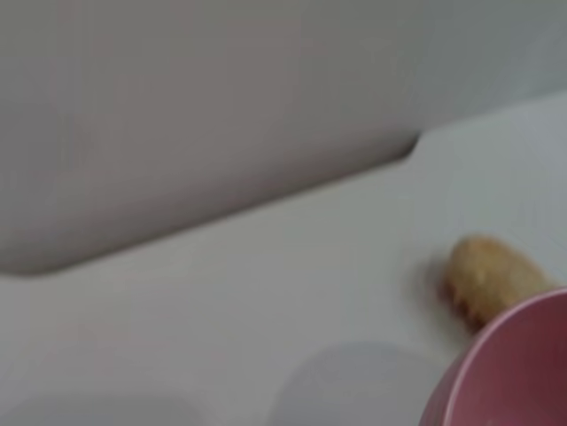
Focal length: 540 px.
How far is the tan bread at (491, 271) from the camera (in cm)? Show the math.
Real span ≈ 5.9 cm
Edges: (445, 298), (523, 254)
Span in pixels = sqrt((523 - 445)^2 + (298 - 254)^2) = 90 px
Depth = focal length * real span / span in pixels = 540 * 5.9 / 90 = 35.4 cm
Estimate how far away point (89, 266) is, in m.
0.342
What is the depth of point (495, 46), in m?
0.462
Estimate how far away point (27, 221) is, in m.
0.324
